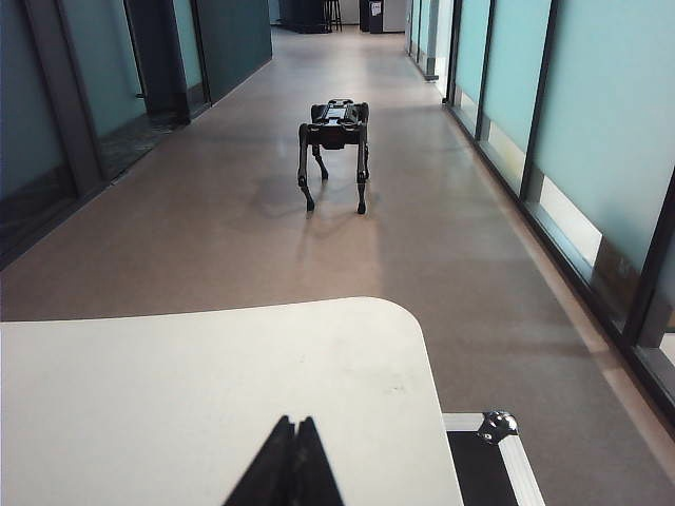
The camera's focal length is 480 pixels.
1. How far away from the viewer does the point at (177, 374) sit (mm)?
352 millimetres.
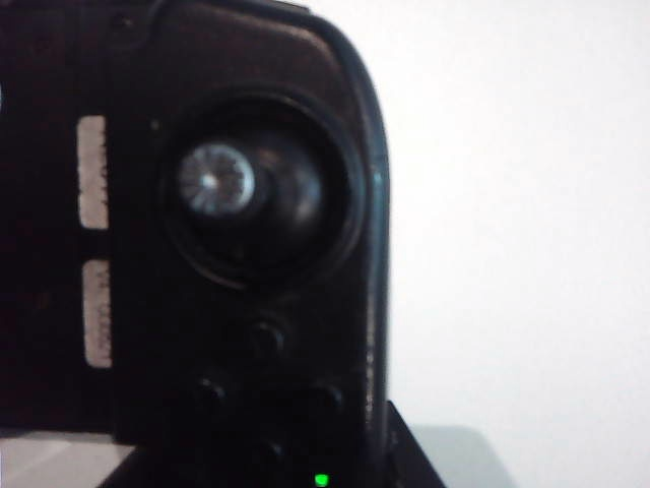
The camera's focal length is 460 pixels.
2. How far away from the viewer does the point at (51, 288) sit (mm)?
90 millimetres.
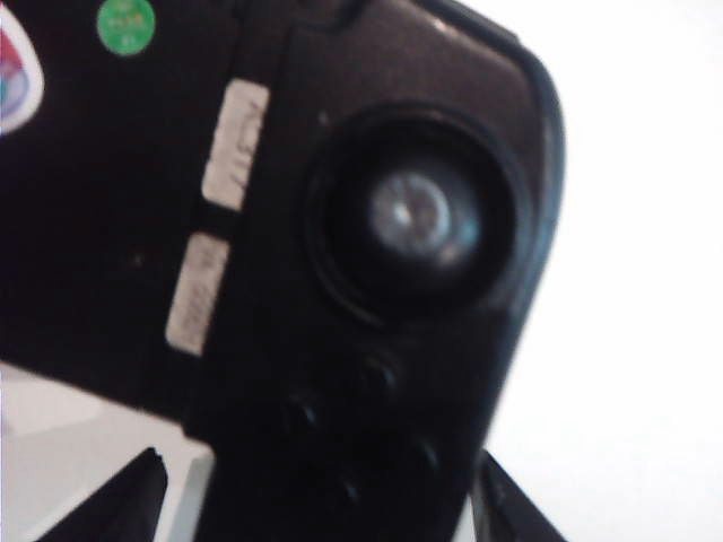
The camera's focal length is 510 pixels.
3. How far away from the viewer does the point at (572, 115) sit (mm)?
106 millimetres.
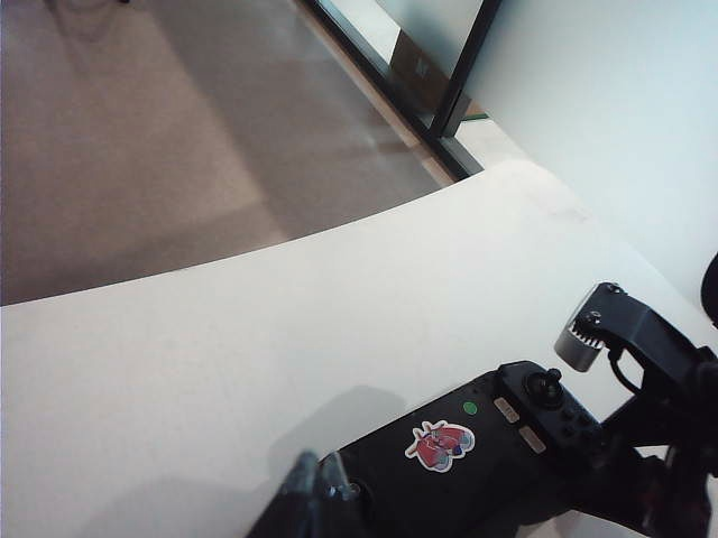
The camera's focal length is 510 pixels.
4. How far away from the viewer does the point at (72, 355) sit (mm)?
344 millimetres.
